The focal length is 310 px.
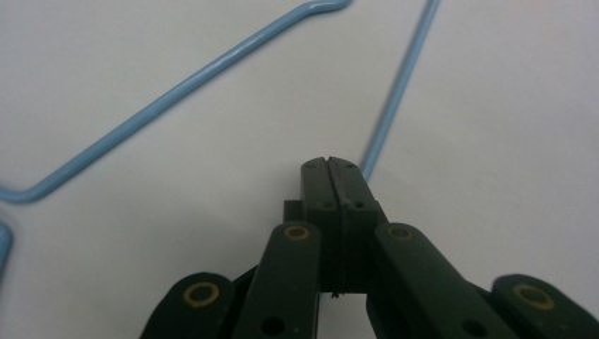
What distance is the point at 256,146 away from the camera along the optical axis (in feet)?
0.38

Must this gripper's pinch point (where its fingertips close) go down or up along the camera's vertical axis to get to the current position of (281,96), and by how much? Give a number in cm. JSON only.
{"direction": "up", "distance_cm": 3.5}

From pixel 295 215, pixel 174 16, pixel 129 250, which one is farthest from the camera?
pixel 174 16

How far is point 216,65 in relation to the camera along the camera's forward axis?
12.1 centimetres

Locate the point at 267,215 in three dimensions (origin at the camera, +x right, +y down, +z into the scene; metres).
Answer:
(-0.011, 0.017, 0.109)

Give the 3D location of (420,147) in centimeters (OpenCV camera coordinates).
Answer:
(4.8, -0.8, 12.2)

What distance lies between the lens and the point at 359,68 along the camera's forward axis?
128 millimetres

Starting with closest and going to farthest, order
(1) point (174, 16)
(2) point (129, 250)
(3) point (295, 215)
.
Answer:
(3) point (295, 215), (2) point (129, 250), (1) point (174, 16)

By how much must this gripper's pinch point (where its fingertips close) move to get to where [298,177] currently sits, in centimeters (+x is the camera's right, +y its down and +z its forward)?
(-0.9, -0.3, 0.2)

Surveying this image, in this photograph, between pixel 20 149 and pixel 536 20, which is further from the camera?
pixel 536 20

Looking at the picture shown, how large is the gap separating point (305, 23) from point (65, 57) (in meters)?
0.10

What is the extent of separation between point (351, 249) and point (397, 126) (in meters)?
0.07

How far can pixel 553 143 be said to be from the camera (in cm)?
12.9

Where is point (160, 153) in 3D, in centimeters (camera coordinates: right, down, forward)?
(-5.0, -0.6, 11.1)

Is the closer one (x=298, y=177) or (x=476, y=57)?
(x=298, y=177)

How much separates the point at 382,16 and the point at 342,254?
0.369 ft

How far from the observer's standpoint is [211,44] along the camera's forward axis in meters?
0.12

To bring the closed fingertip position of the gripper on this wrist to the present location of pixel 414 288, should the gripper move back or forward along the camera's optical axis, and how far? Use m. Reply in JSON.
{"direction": "back", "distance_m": 0.062}

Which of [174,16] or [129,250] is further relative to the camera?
[174,16]

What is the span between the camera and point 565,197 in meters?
0.12

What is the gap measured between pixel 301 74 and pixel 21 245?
11.3 cm

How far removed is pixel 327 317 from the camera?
102mm

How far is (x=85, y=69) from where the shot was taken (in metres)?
0.12

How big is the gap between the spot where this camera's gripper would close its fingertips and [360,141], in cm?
2.4

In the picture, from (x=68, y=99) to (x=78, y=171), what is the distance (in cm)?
2.8

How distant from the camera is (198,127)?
115 mm
